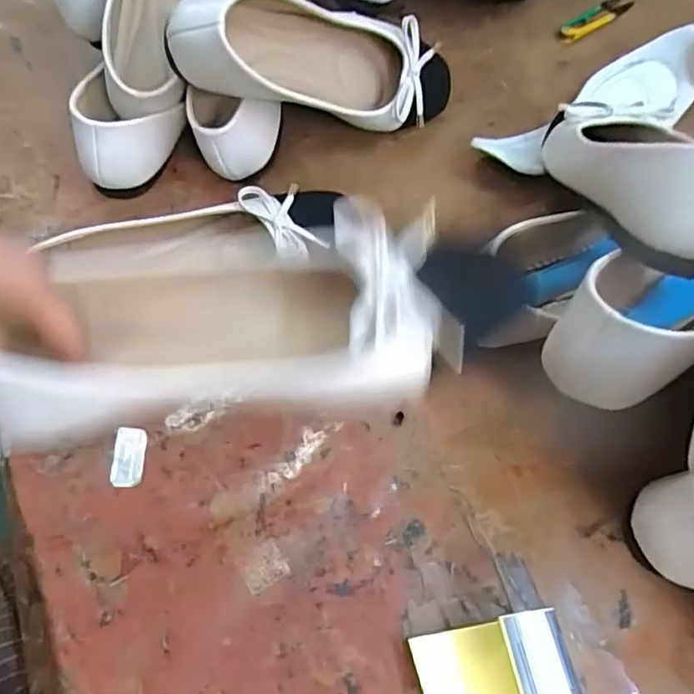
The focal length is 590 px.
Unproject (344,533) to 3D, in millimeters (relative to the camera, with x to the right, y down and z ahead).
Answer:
(-3, 115, 359)

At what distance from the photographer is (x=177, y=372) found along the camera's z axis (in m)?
0.22

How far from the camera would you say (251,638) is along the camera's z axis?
1.071ft

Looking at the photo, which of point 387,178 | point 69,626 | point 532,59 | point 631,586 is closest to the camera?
point 69,626

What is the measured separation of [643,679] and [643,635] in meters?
0.02

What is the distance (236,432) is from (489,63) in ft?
1.40

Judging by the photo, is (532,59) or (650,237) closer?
(650,237)

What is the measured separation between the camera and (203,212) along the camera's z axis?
41.8 cm

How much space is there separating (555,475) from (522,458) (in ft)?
0.07

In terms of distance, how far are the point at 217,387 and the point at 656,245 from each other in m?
0.26

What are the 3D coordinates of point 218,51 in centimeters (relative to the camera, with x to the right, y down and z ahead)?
(-8.4, -18.9, 37.1)

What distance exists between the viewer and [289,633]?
0.33 meters

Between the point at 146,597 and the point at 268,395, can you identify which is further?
the point at 146,597

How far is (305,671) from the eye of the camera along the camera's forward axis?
32.2cm

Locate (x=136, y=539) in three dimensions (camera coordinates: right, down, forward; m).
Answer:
(-0.130, 0.119, 0.347)

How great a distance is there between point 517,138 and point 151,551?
1.437ft

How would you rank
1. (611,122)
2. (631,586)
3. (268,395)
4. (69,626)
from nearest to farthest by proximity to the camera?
(268,395) → (69,626) → (631,586) → (611,122)

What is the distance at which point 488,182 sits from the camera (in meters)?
0.52

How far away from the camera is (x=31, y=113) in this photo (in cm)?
51.3

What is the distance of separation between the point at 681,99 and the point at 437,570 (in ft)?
1.52

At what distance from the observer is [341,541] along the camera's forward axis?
35.7cm

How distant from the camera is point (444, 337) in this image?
228 millimetres

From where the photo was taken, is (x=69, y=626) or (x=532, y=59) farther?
(x=532, y=59)
